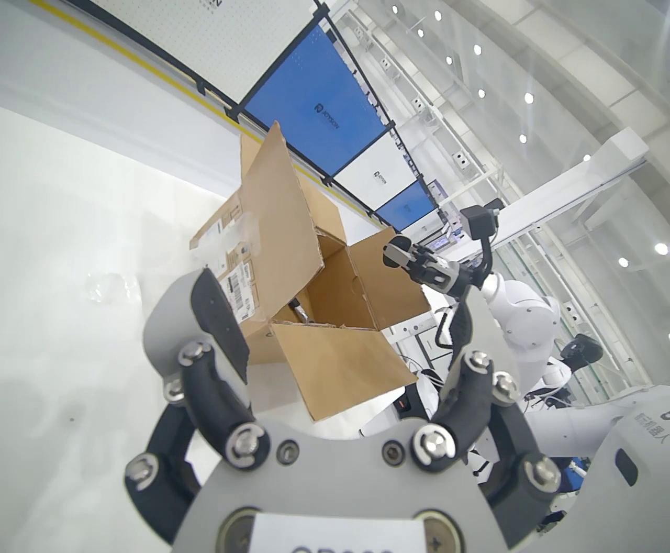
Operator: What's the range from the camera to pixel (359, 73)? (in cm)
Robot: about 242.1 cm
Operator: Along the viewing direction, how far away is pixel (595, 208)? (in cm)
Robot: about 468.8 cm
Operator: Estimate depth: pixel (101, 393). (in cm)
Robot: about 25.9 cm
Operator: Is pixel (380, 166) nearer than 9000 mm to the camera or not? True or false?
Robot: true
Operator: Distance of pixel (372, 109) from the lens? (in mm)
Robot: about 2792 mm
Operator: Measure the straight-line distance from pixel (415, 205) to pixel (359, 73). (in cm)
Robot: about 281.3 cm
